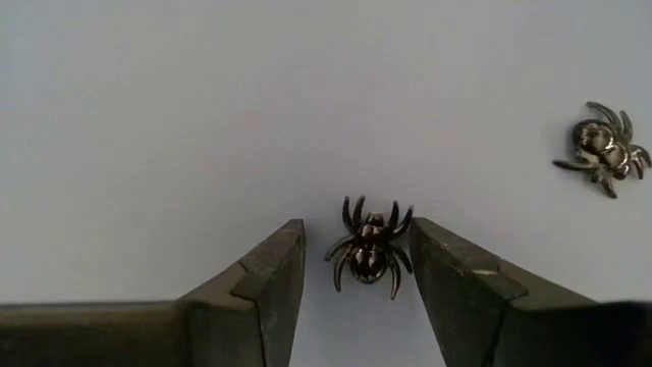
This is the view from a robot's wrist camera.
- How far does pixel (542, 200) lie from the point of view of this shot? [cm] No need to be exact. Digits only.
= 11
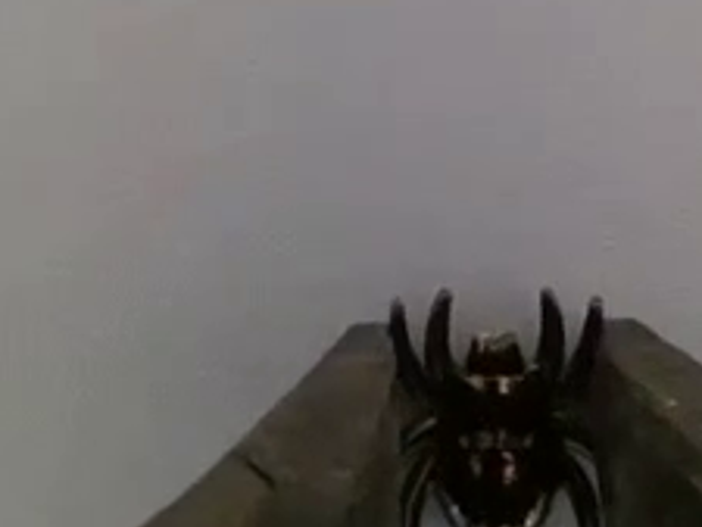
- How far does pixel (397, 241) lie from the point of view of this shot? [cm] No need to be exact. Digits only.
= 11
